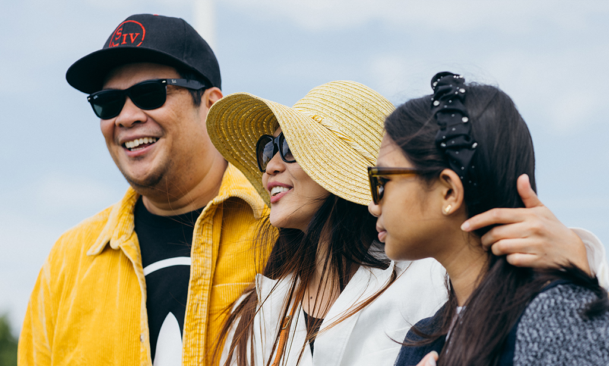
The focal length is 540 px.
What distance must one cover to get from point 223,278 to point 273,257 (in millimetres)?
310

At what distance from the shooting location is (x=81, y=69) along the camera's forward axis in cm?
310

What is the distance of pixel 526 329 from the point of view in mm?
1311

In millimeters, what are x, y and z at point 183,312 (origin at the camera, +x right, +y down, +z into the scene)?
(-615, 660, 2742)

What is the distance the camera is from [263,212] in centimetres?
289

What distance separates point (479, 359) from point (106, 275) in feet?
7.22

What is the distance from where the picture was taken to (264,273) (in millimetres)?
2691

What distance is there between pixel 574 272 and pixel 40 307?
2835 mm

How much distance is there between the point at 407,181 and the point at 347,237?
0.87 metres

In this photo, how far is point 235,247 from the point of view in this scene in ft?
9.36

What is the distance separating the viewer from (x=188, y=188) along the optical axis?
10.3 feet

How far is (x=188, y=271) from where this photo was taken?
2.83m

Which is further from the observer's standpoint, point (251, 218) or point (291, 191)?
point (251, 218)

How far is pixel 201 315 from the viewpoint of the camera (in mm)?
2656

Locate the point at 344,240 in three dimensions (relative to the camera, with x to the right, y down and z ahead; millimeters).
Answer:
(180, 254, 2393)

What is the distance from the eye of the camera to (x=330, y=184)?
87.2 inches

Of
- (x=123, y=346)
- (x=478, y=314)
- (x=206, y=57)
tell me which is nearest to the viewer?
(x=478, y=314)

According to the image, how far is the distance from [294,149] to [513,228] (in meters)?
1.05

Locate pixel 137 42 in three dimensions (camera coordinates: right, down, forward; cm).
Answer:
(-93, -78, 300)

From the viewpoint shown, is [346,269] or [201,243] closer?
[346,269]

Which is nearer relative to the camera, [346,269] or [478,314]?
[478,314]

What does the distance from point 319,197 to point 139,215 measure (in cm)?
138

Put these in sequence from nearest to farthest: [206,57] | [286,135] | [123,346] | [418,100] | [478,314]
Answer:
[478,314] → [418,100] → [286,135] → [123,346] → [206,57]
